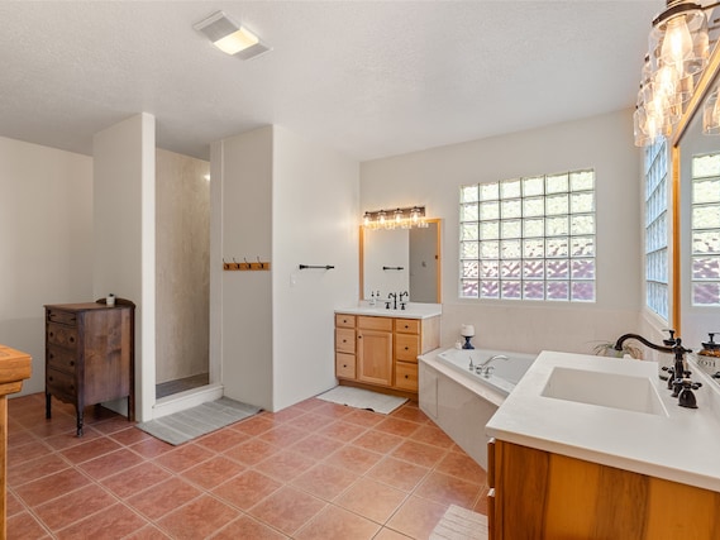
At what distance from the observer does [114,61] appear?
7.75 ft

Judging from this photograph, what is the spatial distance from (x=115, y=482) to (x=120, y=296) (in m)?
1.62

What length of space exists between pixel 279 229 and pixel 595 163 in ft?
9.15

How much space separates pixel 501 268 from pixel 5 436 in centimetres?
389

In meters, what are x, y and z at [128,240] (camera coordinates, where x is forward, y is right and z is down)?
(3.31, -1.99, -0.25)

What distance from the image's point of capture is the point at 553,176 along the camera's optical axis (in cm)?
366

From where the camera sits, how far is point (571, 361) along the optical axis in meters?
1.94

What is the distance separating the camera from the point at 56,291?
403 centimetres

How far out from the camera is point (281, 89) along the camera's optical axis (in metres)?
2.79

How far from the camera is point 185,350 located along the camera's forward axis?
4.45 metres

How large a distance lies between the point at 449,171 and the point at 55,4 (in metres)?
3.35

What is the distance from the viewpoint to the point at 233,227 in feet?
12.5

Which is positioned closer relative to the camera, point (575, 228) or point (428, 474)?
point (428, 474)

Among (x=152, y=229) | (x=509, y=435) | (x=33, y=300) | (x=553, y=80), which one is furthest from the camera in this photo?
(x=33, y=300)

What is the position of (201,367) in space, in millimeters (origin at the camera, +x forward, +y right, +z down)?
(4641, -1892, 1162)

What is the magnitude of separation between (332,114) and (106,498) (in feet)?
9.98

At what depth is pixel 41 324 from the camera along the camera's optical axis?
12.9 ft

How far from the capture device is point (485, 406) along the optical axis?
2.63 metres

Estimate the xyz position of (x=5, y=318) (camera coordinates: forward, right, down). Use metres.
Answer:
(3.68, -3.42, 0.46)

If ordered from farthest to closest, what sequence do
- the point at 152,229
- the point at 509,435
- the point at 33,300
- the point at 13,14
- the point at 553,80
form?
the point at 33,300
the point at 152,229
the point at 553,80
the point at 13,14
the point at 509,435

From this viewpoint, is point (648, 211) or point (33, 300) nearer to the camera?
point (648, 211)

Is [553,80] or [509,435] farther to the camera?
[553,80]

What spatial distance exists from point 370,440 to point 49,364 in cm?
273
